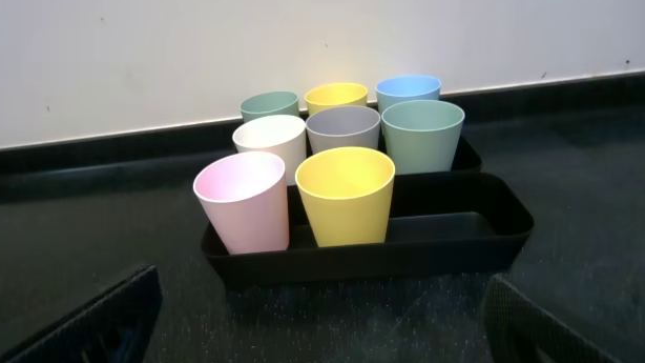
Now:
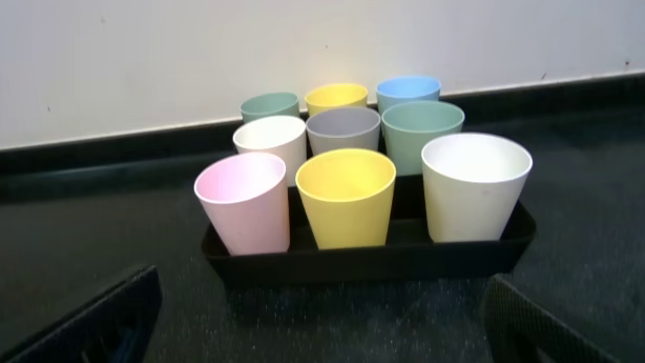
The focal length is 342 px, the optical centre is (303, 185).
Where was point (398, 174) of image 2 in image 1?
[397, 172]
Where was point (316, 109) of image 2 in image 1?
[316, 108]
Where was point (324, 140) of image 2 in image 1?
[323, 139]
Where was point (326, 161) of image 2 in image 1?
[325, 159]
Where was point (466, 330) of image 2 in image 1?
[467, 330]
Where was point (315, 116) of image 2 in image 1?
[315, 115]
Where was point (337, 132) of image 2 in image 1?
[337, 130]
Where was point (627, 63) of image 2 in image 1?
[628, 62]
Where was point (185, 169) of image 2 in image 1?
[184, 169]
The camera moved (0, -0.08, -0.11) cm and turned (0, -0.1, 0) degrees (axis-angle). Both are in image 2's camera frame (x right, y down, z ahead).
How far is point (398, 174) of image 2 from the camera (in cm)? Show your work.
Same point in image 1: (397, 172)
Lens distortion: small
With the camera's turn undone = (397, 172) rotated by (0, 0.1, 0) degrees = (398, 172)
Parallax in y = 172 - 174 = -2 px, too small to triangulate
Estimated depth ≈ 34.0 cm
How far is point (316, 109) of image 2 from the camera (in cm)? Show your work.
Same point in image 1: (316, 108)
Lens distortion: small
With the camera's turn undone = (316, 108) rotated by (0, 0.1, 0) degrees = (317, 108)
Parallax in x = 317 - 316 = 1 px, too small to triangulate
Estimated depth ≈ 39.5 cm
